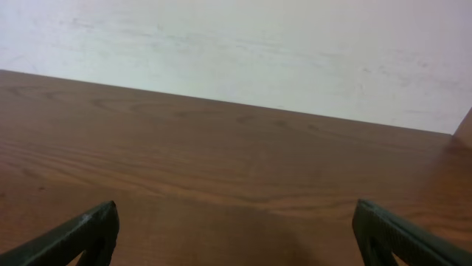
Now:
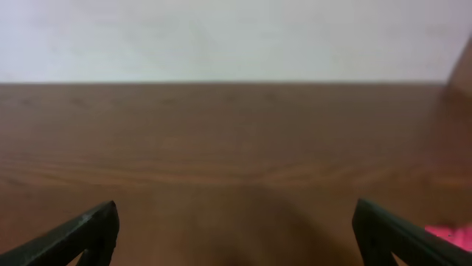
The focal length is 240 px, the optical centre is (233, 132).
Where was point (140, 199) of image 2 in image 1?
[146, 206]
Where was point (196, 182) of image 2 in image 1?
[201, 198]
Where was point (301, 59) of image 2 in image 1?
[314, 93]
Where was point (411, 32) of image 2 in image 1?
[422, 83]
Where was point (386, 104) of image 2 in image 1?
[391, 148]
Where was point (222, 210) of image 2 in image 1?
[224, 229]
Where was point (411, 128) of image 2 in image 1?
[415, 175]
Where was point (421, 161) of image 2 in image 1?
[422, 210]
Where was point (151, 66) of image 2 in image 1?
[170, 79]
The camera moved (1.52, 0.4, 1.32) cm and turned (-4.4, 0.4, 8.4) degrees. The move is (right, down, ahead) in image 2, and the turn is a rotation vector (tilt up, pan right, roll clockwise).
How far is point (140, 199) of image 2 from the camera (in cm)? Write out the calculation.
Same point in image 1: (146, 206)
Lens distortion: small
Without the rotation = (146, 206) rotated by (4.4, -0.4, -8.4) degrees = (156, 198)
Shift in x = 156 - 140 = 16 px
Pixels from centre = 156 - 233 = -77 px
Depth = (focal length * move right - pixels from centre * move ahead) / shift = (240 * 1.52 - (-77) * 1.32) / 16 = (364.8 - (-101.64)) / 16 = 466.44 / 16 = 29.2 cm
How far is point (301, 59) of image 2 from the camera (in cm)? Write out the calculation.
Same point in image 1: (314, 93)
Lens distortion: small
Without the rotation = (314, 93) rotated by (4.4, -0.4, -8.4) degrees = (306, 62)
Shift in x = 306 - 301 = 5 px, too small to triangulate
Estimated depth ≈ 56.0 cm
